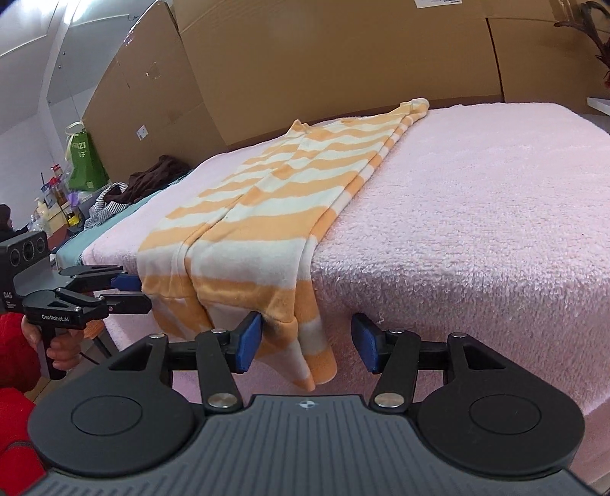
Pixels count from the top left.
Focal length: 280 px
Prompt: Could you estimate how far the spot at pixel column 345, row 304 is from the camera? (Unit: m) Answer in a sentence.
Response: It's about 0.125 m away.

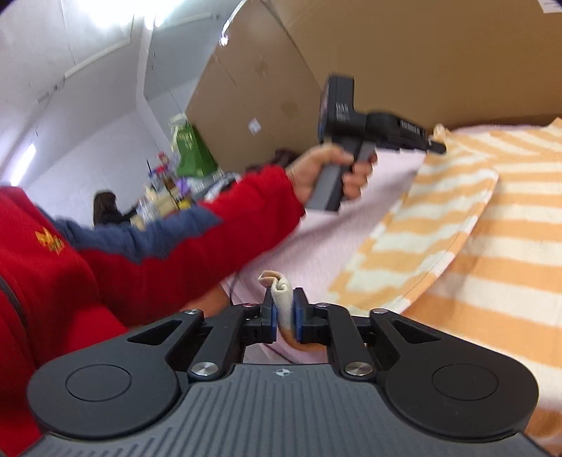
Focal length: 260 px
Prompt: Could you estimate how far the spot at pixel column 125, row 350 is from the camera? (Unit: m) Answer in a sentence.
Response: It's about 0.060 m away.

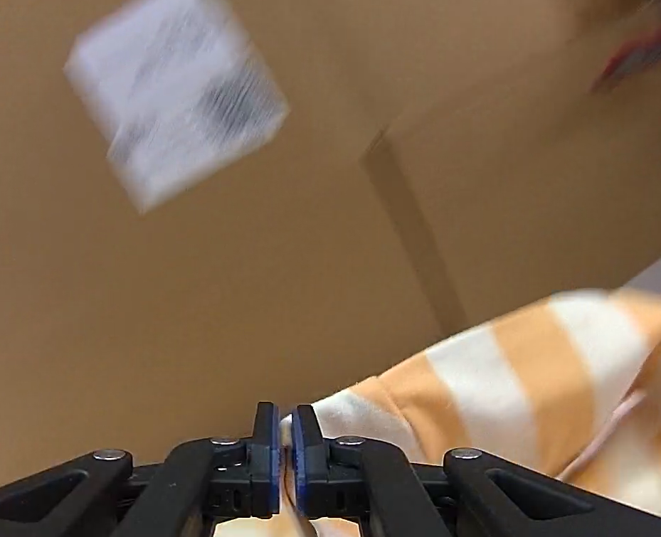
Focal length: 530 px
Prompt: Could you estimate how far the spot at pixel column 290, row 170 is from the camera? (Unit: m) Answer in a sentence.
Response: It's about 0.270 m away.

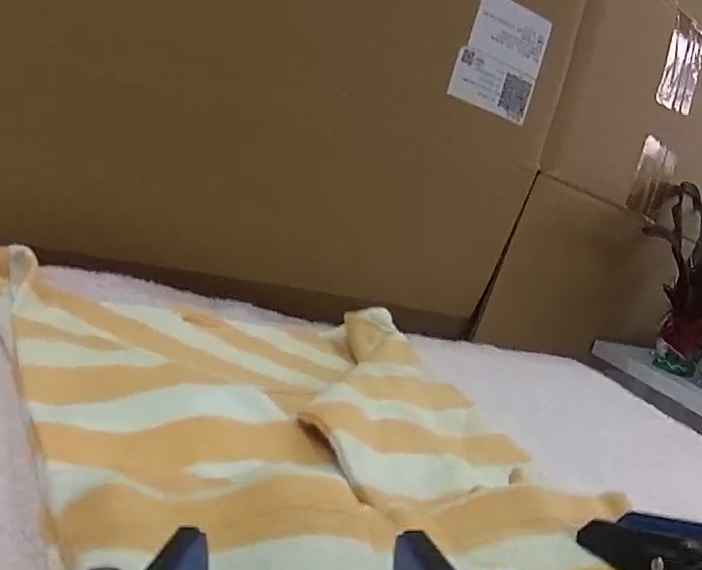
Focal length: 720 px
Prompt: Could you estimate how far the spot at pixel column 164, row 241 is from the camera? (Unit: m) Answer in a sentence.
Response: It's about 0.467 m away.

